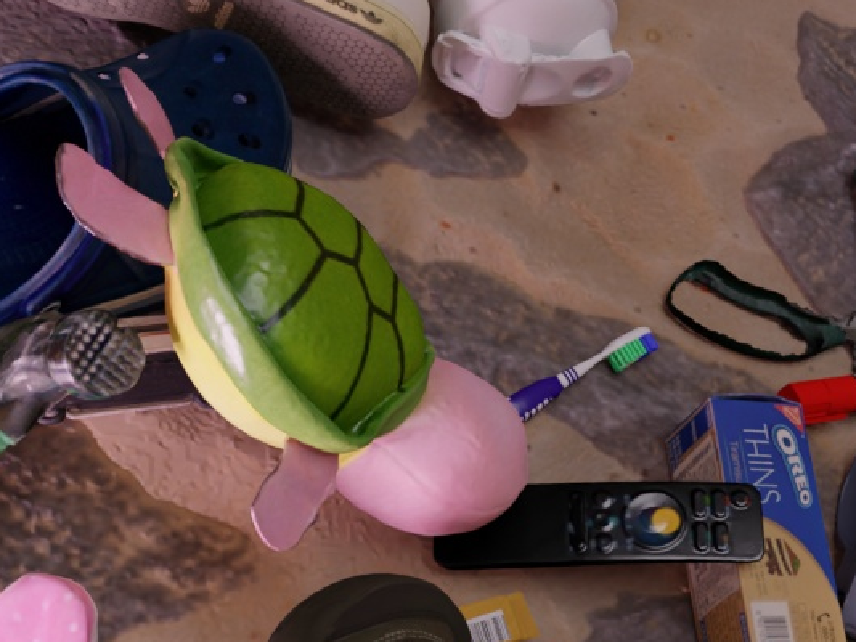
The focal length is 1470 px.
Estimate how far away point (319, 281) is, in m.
0.545
